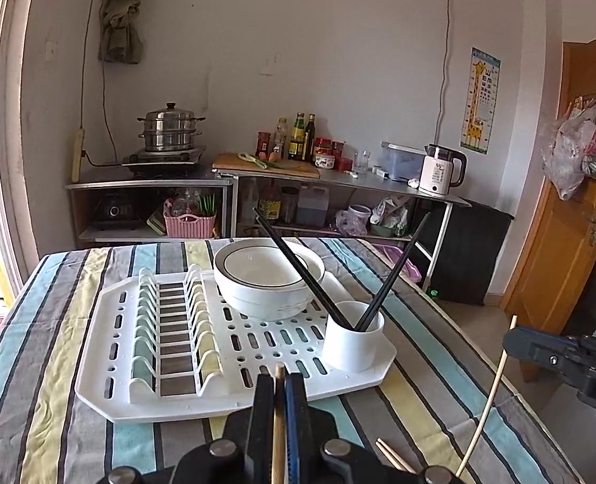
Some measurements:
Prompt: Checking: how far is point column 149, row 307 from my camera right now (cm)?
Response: 43.3 cm.

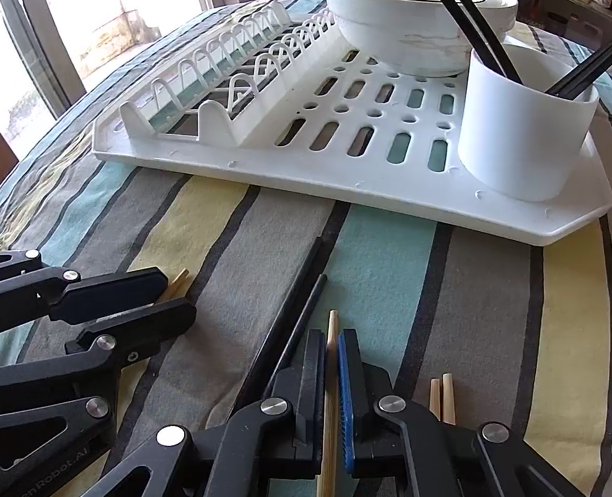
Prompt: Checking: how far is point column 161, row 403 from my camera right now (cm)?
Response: 12.2 cm.

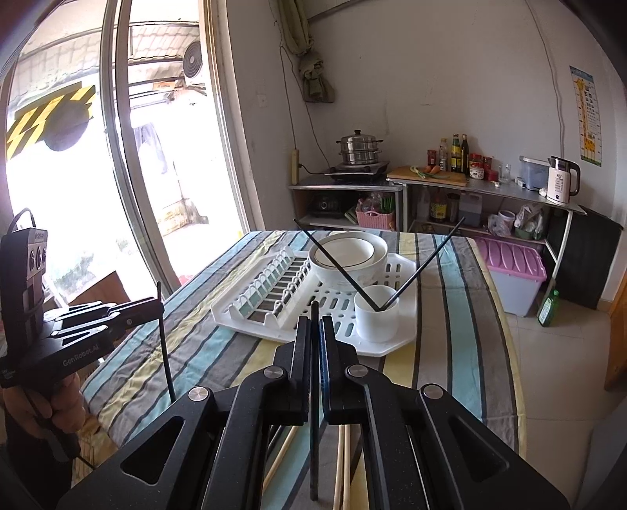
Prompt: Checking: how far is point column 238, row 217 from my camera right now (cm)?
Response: 145.1 cm.

